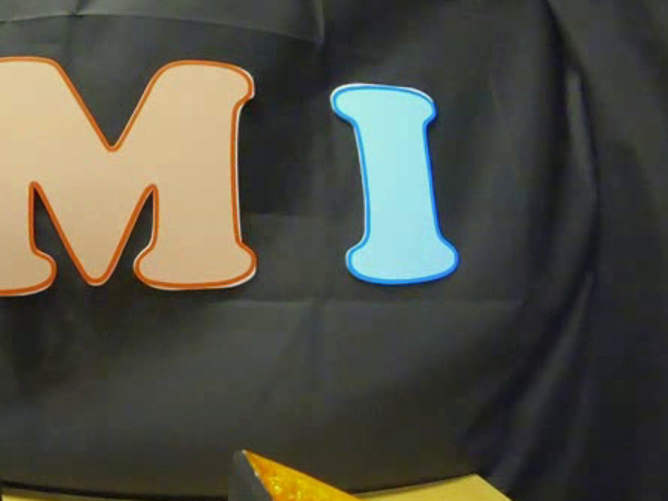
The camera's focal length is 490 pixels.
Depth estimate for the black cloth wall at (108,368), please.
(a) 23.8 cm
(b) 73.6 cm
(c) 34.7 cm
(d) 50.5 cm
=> (d) 50.5 cm
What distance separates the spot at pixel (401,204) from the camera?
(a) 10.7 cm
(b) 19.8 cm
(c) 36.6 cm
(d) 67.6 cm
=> (d) 67.6 cm
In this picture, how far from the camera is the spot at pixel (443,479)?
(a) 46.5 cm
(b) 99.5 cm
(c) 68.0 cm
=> (c) 68.0 cm
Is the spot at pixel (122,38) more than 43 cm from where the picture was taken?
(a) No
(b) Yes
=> (b) Yes
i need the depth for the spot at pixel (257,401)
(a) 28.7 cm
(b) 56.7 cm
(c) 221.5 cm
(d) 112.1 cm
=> (b) 56.7 cm
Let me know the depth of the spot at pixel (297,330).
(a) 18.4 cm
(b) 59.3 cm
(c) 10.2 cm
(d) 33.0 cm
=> (b) 59.3 cm
